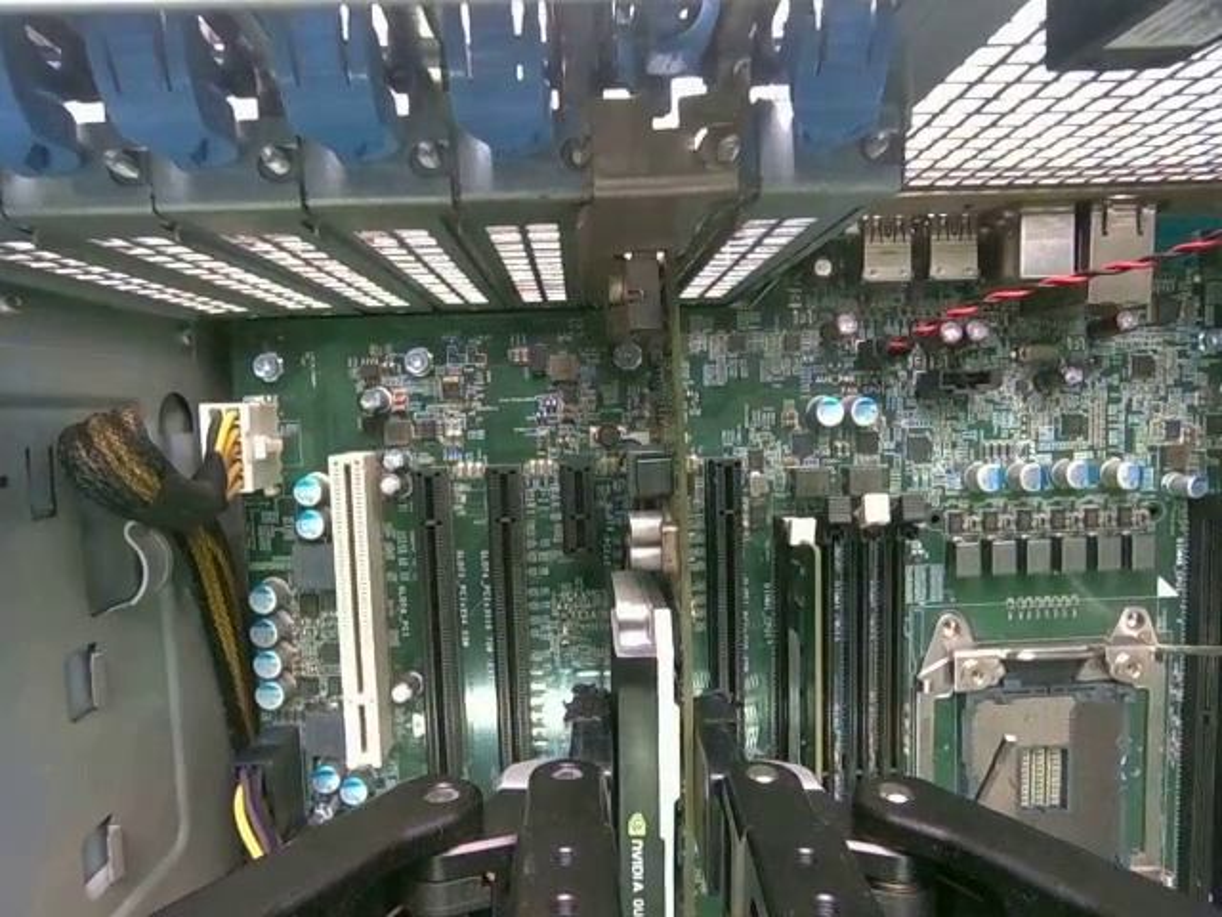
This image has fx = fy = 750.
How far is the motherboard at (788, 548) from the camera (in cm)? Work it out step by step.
Actual size ~ 27.7 cm
Endpoints: (246, 519), (1188, 571)
Size in pixels = sqrt((1188 - 246)**2 + (571 - 519)**2) = 943 px
Depth = focal length * actual size / size in pixels = 750 * 27.7 / 943 = 22.0 cm
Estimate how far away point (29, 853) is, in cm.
14.0
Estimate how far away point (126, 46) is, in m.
0.084
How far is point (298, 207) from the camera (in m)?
0.103
